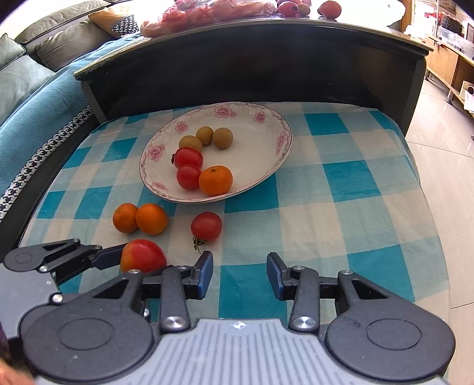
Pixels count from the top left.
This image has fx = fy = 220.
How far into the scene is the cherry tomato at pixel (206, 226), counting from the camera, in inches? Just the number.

7.6

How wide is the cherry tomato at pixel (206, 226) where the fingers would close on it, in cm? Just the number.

3.0

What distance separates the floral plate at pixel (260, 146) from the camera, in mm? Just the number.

261

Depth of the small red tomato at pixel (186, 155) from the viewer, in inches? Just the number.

9.4

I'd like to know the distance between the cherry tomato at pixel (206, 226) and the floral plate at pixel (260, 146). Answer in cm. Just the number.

12.6

